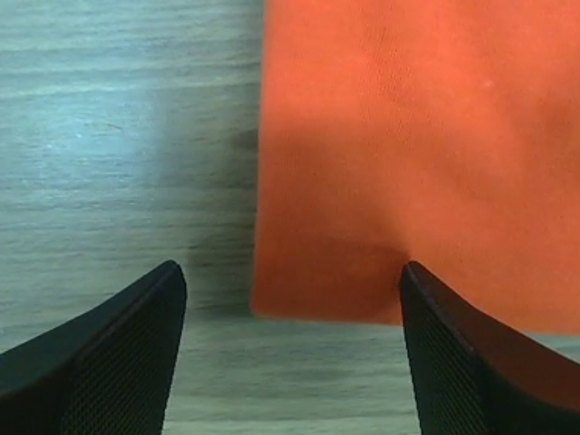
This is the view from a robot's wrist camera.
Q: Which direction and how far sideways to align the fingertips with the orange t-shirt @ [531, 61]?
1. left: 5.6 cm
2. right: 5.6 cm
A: 2. right: 5.6 cm
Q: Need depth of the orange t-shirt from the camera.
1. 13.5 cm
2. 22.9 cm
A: 1. 13.5 cm
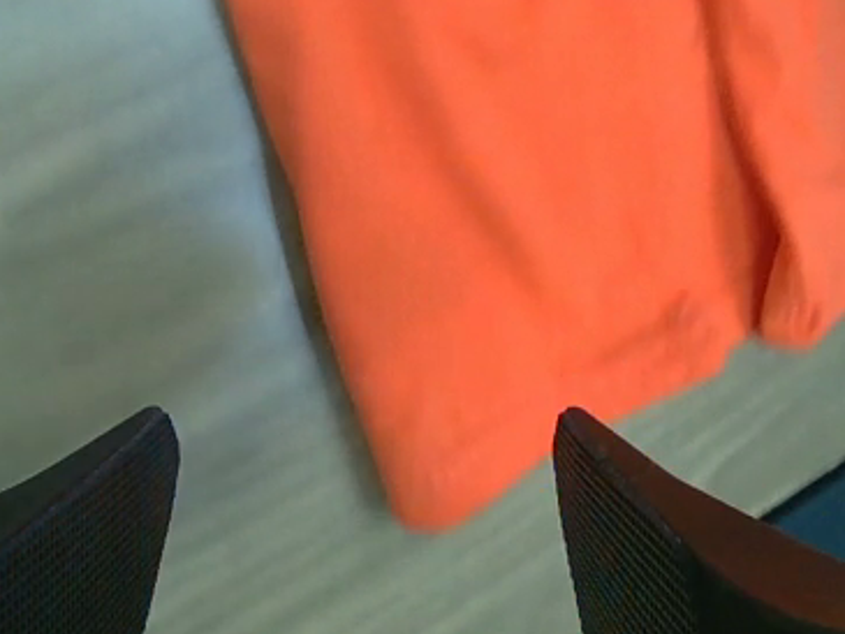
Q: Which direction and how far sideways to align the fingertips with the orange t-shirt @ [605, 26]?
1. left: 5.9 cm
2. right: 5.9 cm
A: 2. right: 5.9 cm
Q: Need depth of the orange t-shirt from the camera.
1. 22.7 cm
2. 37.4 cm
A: 1. 22.7 cm
